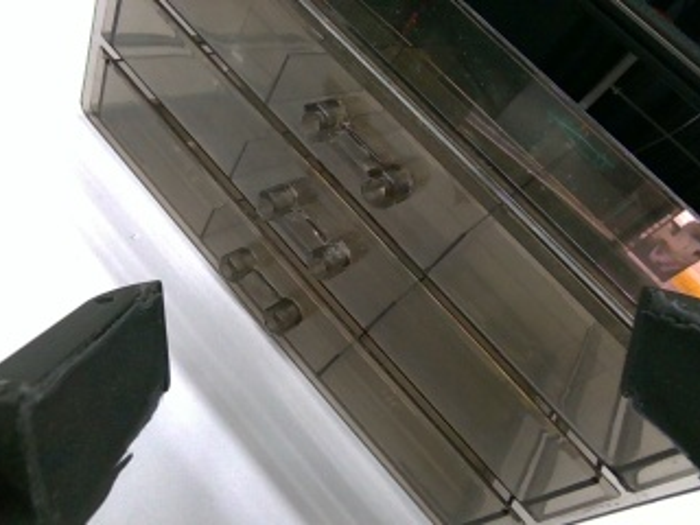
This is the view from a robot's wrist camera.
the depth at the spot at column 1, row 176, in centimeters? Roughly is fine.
17 cm.
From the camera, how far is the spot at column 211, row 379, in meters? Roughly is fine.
0.16 m or so.
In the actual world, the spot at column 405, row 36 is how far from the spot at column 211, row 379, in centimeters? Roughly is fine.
~19 cm
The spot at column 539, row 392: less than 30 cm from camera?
Yep
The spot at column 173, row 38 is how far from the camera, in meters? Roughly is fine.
About 0.16 m from the camera.
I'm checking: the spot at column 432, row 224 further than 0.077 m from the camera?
Yep
